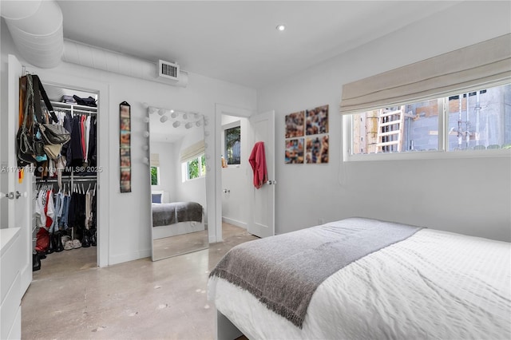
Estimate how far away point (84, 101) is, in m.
3.578
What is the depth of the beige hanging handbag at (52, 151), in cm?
235.5
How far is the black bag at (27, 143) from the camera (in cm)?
207.2
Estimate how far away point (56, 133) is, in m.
2.314
